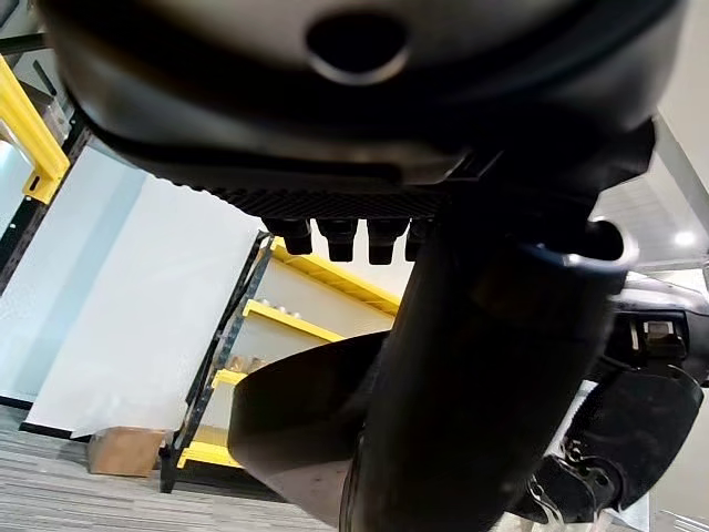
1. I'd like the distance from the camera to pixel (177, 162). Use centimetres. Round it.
Around 6 cm
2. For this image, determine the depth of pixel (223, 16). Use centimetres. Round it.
Around 4 cm
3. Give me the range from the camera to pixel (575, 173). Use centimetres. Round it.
Around 6 cm
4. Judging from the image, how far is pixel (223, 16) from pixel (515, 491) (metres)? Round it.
Around 0.11 m
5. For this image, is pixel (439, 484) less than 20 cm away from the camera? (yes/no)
Yes
